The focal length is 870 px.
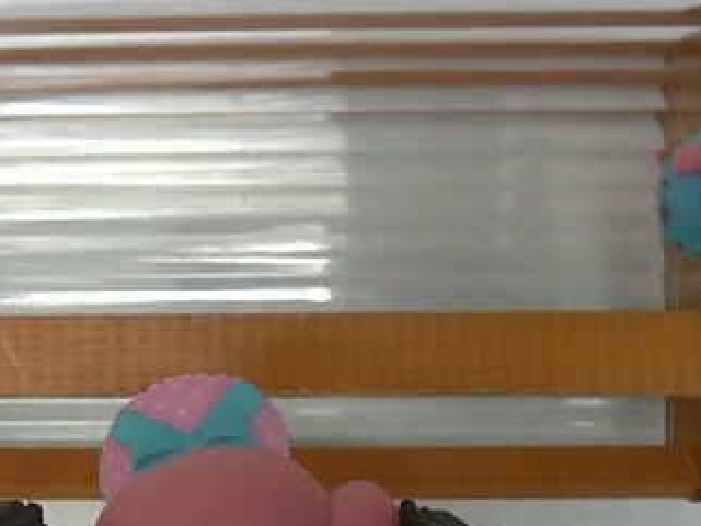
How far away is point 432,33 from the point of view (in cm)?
36.5

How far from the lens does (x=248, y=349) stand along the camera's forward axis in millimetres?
198

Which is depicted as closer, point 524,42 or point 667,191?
point 667,191

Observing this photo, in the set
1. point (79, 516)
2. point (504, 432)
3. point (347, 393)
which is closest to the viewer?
point (347, 393)

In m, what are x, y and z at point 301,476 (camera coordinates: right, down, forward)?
(-0.008, 0.034, 0.134)

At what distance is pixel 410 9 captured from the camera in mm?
358

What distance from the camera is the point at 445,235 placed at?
0.367 m

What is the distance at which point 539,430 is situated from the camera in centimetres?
36.2

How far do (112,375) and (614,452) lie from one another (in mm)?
226

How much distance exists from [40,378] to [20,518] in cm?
8.3

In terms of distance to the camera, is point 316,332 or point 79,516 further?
point 79,516

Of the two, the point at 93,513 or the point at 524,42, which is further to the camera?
the point at 524,42

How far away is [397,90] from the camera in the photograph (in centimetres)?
37.1

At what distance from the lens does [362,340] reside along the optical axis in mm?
201

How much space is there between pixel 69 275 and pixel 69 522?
0.103m

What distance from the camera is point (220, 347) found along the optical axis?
0.197 metres

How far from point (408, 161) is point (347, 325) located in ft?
0.586

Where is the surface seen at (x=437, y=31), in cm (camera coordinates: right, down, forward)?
(3.3, -9.1, 36.4)

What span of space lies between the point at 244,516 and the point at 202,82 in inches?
10.52

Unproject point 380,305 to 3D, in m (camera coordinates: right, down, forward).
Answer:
(0.011, 0.018, 0.361)

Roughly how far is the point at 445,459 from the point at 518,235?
0.098 m

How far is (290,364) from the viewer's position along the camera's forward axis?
198mm

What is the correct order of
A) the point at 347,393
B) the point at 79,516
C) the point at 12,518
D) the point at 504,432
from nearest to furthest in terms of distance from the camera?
the point at 12,518, the point at 347,393, the point at 79,516, the point at 504,432
